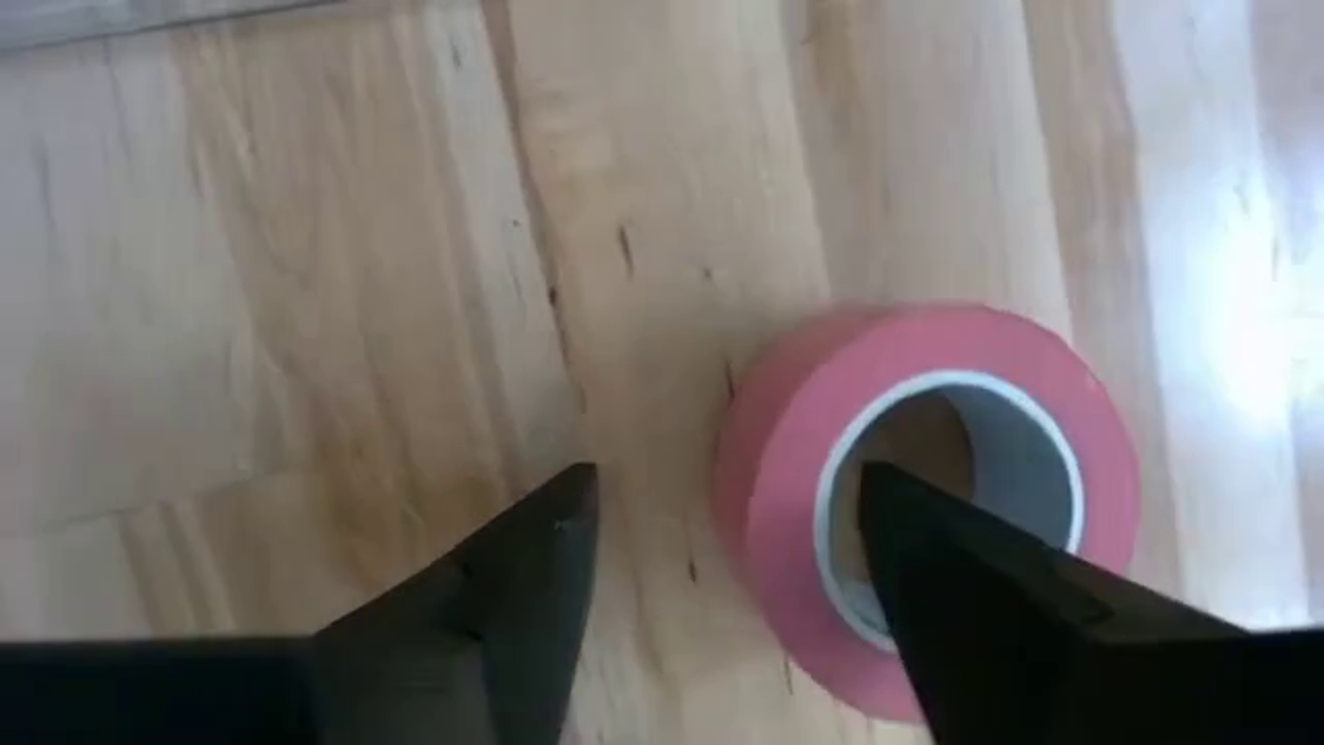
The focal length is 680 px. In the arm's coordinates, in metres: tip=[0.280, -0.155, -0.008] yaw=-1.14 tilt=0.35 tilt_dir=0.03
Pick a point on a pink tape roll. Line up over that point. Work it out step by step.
Pink tape roll: at (783, 487)
Going straight down, the gripper lands at: (731, 490)
Offset right in the image: about 0.001 m
Offset up in the image: about 0.005 m
Image right, in the arm's axes = (cos(yaw), sin(yaw)) = (cos(-1.14), sin(-1.14)) = (0.418, -0.909)
Image up, in the arm's axes = (-sin(yaw), cos(yaw)) = (0.909, 0.418)
Move = offset right * image right + offset up * image up = 0.001 * (0.418, -0.909) + 0.005 * (0.909, 0.418) = (0.005, 0.001) m
Target = tip + move = (0.280, -0.155) + (0.005, 0.001) = (0.285, -0.154) m
Distance to move = sqrt(0.005^2 + 0.001^2) = 0.005 m
Already lined up (within 0.02 m)? 0.005 < 0.02, so yes
